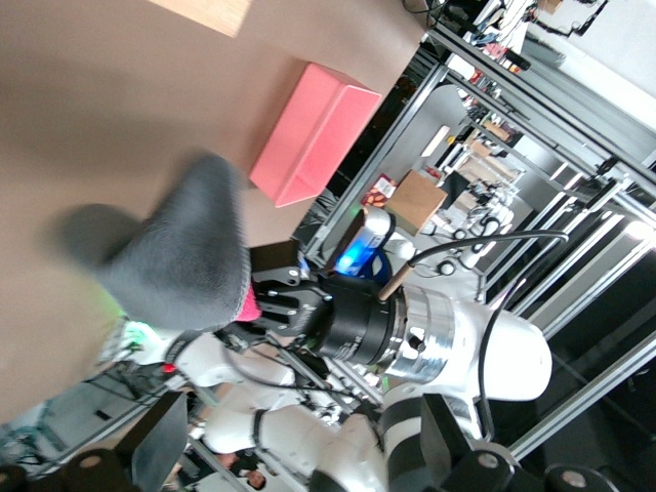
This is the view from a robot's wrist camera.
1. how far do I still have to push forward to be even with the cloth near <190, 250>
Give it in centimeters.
19.2
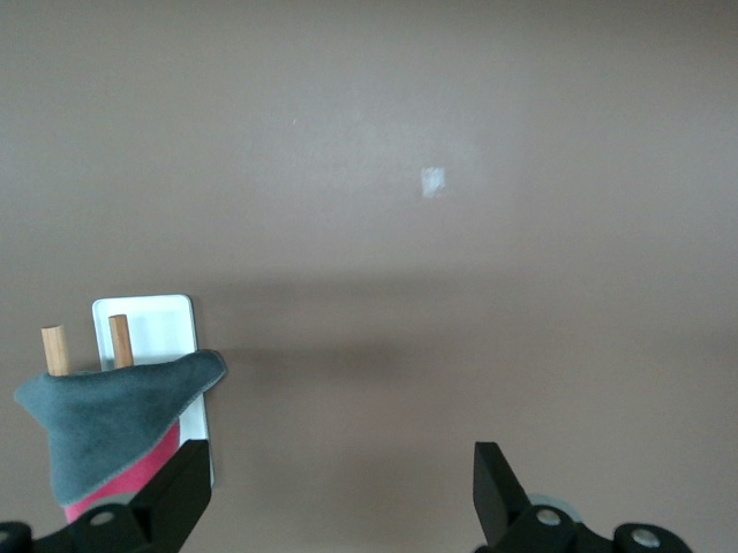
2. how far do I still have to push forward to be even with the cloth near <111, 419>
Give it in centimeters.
22.3
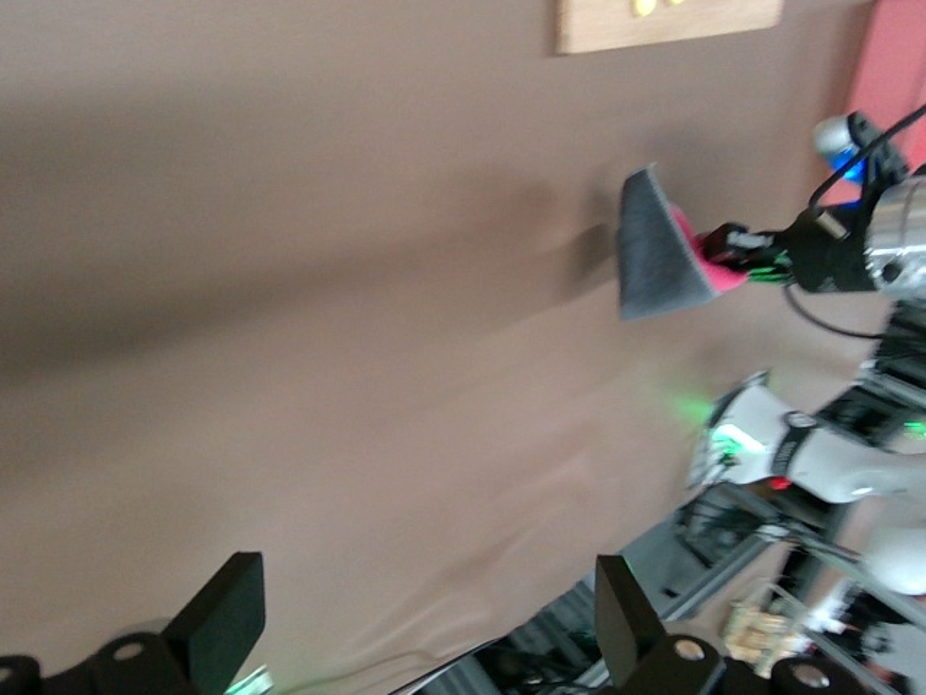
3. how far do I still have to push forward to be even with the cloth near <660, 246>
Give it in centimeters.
38.3
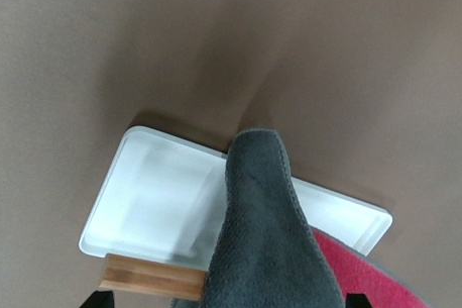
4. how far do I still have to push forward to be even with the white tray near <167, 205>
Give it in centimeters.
12.3
